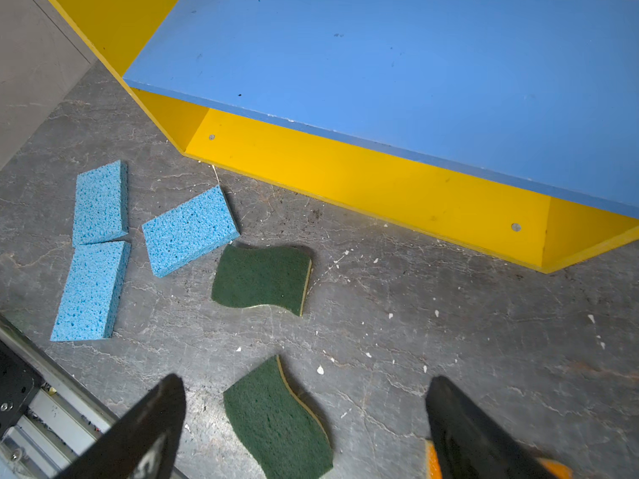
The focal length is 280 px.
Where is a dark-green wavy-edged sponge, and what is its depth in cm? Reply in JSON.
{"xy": [278, 428], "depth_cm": 28.4}
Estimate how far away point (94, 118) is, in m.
0.505
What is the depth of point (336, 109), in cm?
25.8
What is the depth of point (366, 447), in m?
0.287
